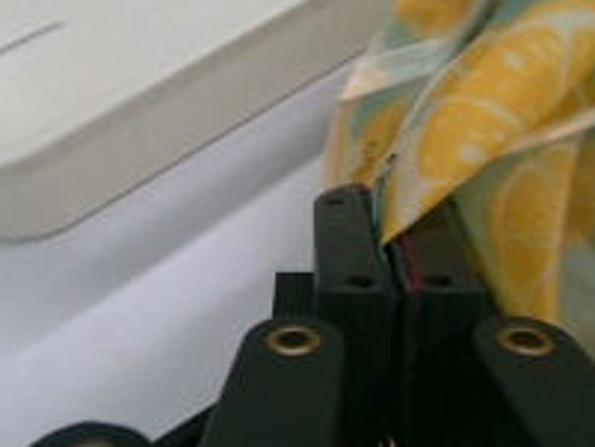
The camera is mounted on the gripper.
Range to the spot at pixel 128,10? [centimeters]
Around 20.6 centimeters.
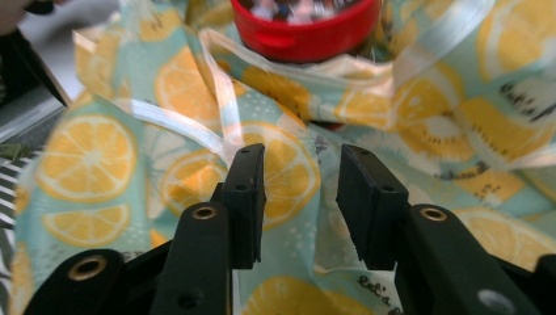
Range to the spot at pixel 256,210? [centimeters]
Around 7.7 centimeters.
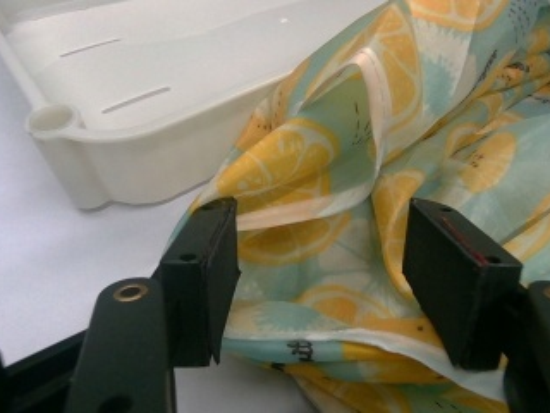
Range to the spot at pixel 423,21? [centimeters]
Around 10.7 centimeters.
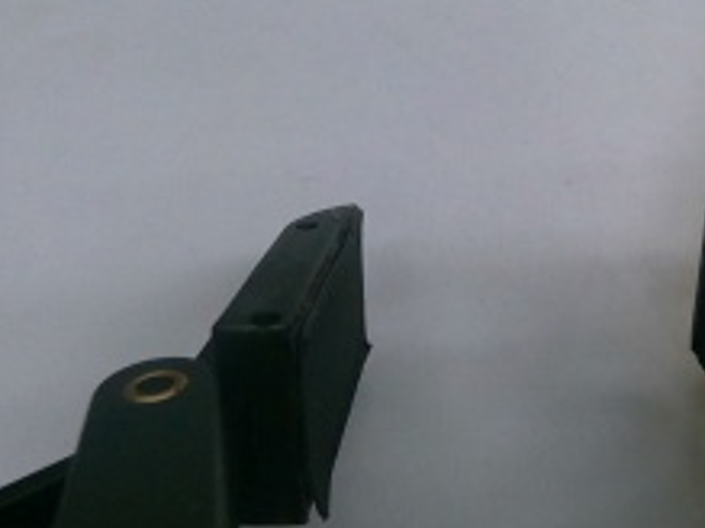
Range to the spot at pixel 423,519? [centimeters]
Around 10.0 centimeters.
